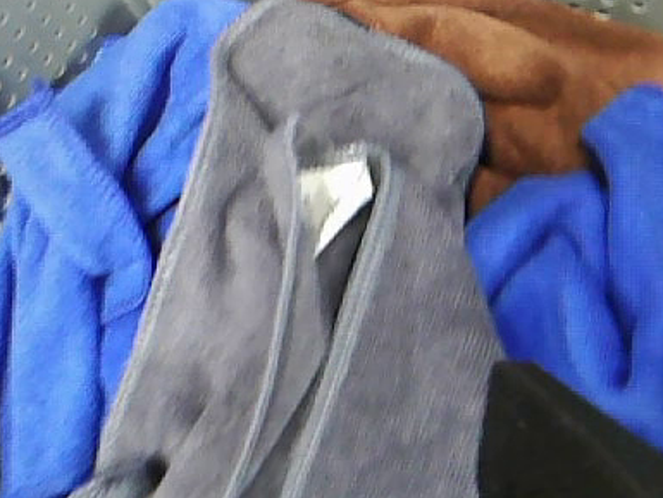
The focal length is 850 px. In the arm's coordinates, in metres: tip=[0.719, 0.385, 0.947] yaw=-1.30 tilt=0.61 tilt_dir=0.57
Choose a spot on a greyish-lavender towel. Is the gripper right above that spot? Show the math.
Greyish-lavender towel: at (310, 395)
Spot straight below the gripper: (307, 409)
Offset right in the picture ≈ 0.001 m
Offset up in the picture ≈ 0.004 m
Picture right, in the arm's axes = (cos(yaw), sin(yaw)) = (cos(-1.30), sin(-1.30)) = (0.267, -0.964)
Picture up, in the arm's axes = (-sin(yaw), cos(yaw)) = (0.964, 0.267)
Move = offset right × picture right + offset up × picture up = 0.001 × (0.267, -0.964) + 0.004 × (0.964, 0.267) = (0.004, 0.000) m
Goal = tip + move = (0.719, 0.385) + (0.004, 0.000) = (0.723, 0.385) m
Distance to move = √(0.004² + 0.000²) = 0.004 m
Lined up (within 0.02 m)? 0.004 < 0.02, so yes
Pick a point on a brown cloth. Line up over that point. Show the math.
Brown cloth: at (517, 68)
Spot straight below the gripper: (307, 409)
Offset right in the picture ≈ 0.068 m
Offset up in the picture ≈ 0.118 m
Picture right, in the arm's axes = (cos(yaw), sin(yaw)) = (cos(-1.30), sin(-1.30)) = (0.267, -0.964)
Picture up, in the arm's axes = (-sin(yaw), cos(yaw)) = (0.964, 0.267)
Move = offset right × picture right + offset up × picture up = 0.068 × (0.267, -0.964) + 0.118 × (0.964, 0.267) = (0.132, -0.034) m
Goal = tip + move = (0.719, 0.385) + (0.132, -0.034) = (0.851, 0.351) m
Distance to move = √(0.132² + (-0.034)²) = 0.136 m
Lined up before the move (within 0.02 m)? 0.136 ≥ 0.02, so no
